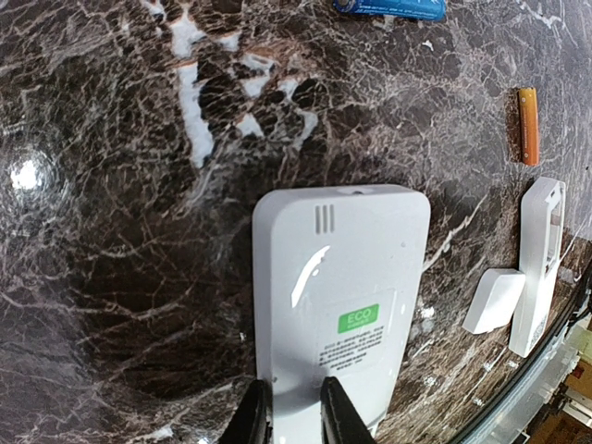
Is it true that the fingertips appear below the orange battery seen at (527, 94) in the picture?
Yes.
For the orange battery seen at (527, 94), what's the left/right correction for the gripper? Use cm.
Right by 12.2 cm.
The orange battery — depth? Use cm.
12.3 cm.
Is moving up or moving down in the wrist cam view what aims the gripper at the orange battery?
Up.
